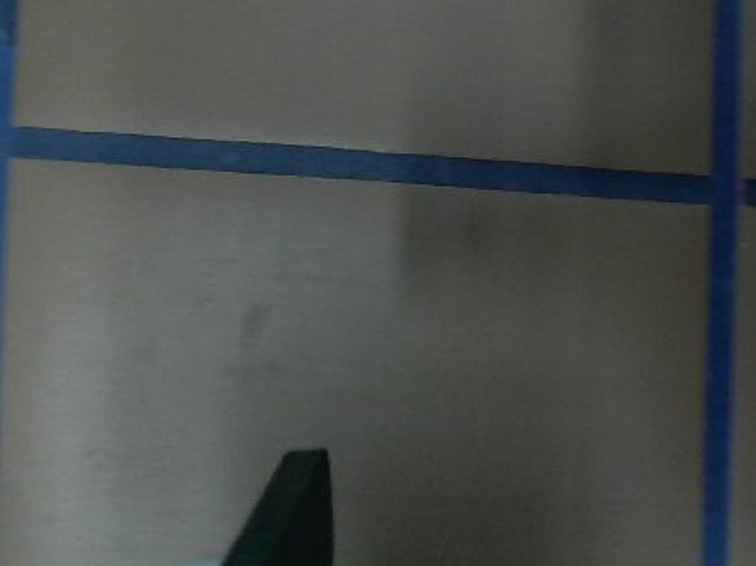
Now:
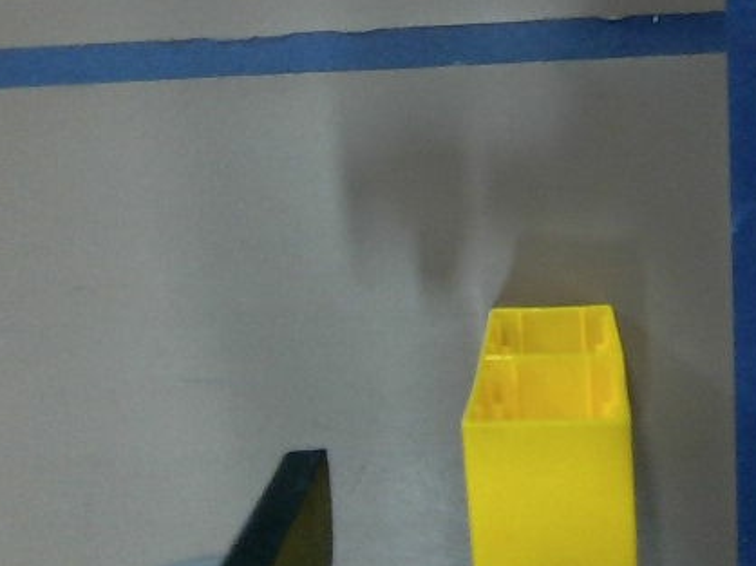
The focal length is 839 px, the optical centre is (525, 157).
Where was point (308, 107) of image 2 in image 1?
out of view
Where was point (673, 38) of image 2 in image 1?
out of view
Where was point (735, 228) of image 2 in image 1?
out of view
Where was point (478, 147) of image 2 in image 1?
out of view
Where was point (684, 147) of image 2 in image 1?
out of view
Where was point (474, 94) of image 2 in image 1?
out of view
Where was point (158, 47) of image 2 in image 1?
out of view
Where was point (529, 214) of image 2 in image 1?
out of view
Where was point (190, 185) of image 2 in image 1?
out of view
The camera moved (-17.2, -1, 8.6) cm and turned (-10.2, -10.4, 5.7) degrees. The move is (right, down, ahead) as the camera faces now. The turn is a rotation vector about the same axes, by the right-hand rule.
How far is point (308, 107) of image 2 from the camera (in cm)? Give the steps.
In image 1: out of view, so can't triangulate
Depth ≈ 20.8 cm
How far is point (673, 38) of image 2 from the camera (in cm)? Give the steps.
In image 1: out of view, so can't triangulate
Depth ≈ 20.1 cm
